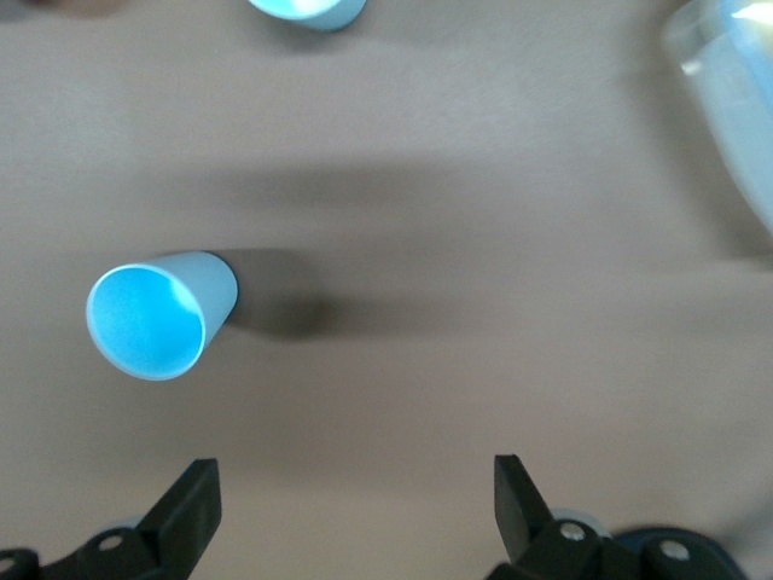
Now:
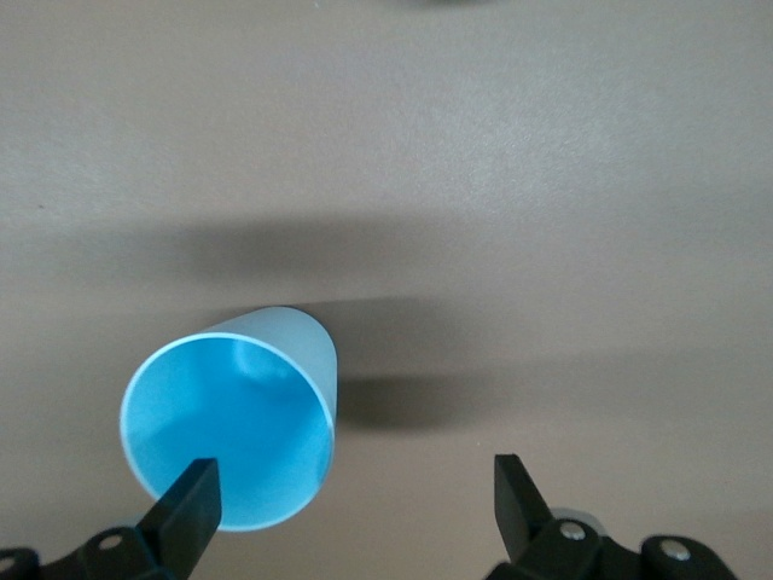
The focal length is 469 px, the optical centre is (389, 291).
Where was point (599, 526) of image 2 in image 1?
[422, 406]
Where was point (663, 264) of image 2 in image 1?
[456, 228]
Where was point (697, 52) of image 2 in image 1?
[472, 84]
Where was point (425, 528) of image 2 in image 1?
[306, 401]
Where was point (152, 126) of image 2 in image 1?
[115, 122]
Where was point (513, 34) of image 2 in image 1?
[348, 68]
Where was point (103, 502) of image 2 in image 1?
[96, 372]
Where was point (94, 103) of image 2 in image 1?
[77, 106]
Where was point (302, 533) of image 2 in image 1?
[226, 400]
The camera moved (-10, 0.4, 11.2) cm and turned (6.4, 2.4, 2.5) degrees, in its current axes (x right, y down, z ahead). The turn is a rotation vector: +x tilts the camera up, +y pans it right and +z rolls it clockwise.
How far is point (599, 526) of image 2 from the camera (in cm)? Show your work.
In image 1: (422, 406)
Lens distortion: small
Without the rotation = (422, 406) rotated by (-6.4, -2.4, -2.5) degrees = (409, 462)
Shift in x = 409 − 599 = -190 px
Pixels from centre = 409 − 389 = 20 px
Depth = (focal length × move right − pixels from centre × move ahead) / shift = (469 × (-10) − 20 × 11.2) / (-190) = (-4690 − 224) / (-190) = -4914 / (-190) = 25.9 cm
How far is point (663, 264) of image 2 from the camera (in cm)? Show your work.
In image 1: (456, 228)
Lens distortion: small
Without the rotation = (456, 228) rotated by (-6.4, -2.4, -2.5) degrees = (434, 279)
Shift in x = 434 − 663 = -229 px
Pixels from centre = 434 − 389 = 45 px
Depth = (focal length × move right − pixels from centre × move ahead) / shift = (469 × (-10) − 45 × 11.2) / (-229) = (-4690 − 504) / (-229) = -5194 / (-229) = 22.7 cm
